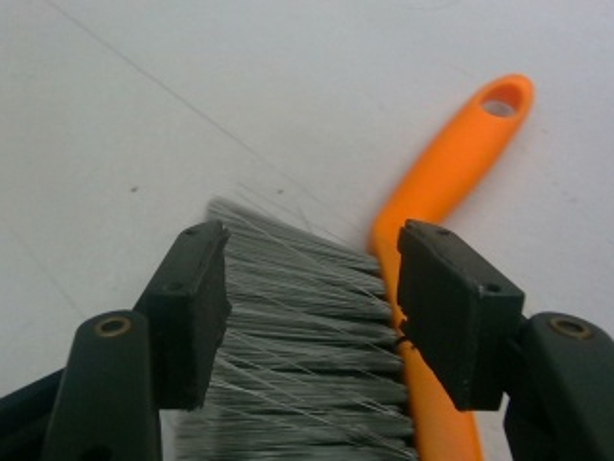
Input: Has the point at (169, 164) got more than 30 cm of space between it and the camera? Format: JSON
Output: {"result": false}
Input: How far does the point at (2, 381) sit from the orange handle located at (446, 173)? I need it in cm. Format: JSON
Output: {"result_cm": 17}
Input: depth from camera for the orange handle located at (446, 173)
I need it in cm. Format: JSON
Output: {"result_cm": 17}
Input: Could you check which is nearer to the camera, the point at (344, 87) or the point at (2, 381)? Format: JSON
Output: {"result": "point at (2, 381)"}
